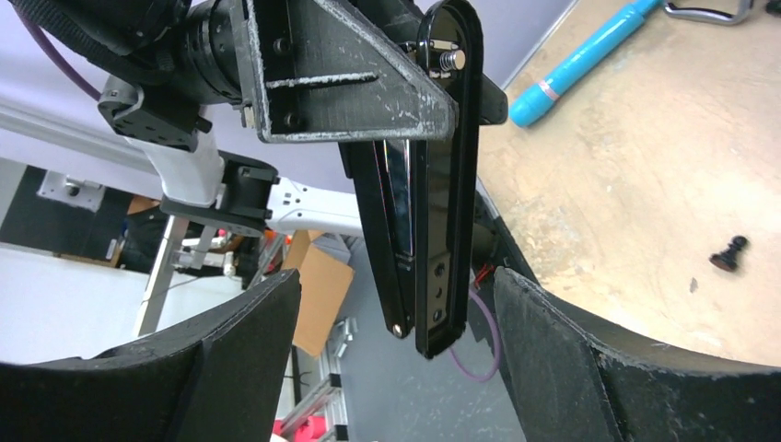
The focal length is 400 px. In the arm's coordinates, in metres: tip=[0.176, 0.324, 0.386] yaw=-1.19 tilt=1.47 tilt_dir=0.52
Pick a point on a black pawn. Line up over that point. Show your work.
Black pawn: at (722, 260)
Spot straight below the gripper: (745, 404)
Gap right in the picture ≈ 0.038 m (measured in the arm's xy plane; from this camera angle, the point appears left of the landing spot)
Gap up in the picture ≈ 0.114 m
Picture right, in the arm's axes = (cos(yaw), sin(yaw)) = (cos(-1.19), sin(-1.19)) = (0.372, -0.928)
Picture up, in the arm's axes = (-sin(yaw), cos(yaw)) = (0.928, 0.372)
Move = gap right × picture right + gap up × picture up = 0.038 × (0.372, -0.928) + 0.114 × (0.928, 0.372) = (0.120, 0.007) m
Goal = tip + move = (0.176, 0.324) + (0.120, 0.007) = (0.296, 0.331) m
Distance to move = √(0.120² + 0.007²) = 0.120 m
Lined up already (within 0.02 m)? 0.120 ≥ 0.02, so no
